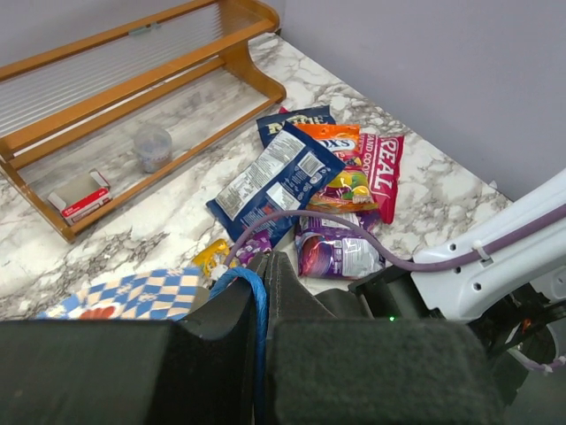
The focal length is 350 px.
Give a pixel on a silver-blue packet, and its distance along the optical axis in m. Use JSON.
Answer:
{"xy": [275, 173], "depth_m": 0.530}

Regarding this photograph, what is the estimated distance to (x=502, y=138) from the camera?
2.231 ft

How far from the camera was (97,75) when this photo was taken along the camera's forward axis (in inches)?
19.24

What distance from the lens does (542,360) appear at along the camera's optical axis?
0.51 meters

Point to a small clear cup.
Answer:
[152,148]

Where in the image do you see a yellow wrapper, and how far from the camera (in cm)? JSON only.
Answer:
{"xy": [212, 257], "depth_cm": 48.3}

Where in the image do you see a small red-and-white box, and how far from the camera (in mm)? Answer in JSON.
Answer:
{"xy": [81, 195], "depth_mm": 527}

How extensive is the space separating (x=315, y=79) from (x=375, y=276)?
24.82 inches

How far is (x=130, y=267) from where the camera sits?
0.49 metres

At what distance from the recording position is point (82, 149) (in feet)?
1.95

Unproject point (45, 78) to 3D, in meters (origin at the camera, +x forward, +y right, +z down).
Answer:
(0.466, -0.328, -0.189)

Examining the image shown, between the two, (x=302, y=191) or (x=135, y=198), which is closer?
(x=302, y=191)

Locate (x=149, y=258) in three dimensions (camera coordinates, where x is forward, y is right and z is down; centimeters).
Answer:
(50.3, -20.0, 6.1)

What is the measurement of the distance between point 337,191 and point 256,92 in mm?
344

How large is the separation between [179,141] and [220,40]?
0.19 meters

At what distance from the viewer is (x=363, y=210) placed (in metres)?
0.56

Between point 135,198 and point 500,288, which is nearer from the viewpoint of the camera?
point 500,288

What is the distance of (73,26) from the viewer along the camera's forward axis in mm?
562

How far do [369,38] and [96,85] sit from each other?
0.58 metres

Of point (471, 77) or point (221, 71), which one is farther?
point (221, 71)

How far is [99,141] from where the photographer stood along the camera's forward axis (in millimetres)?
611
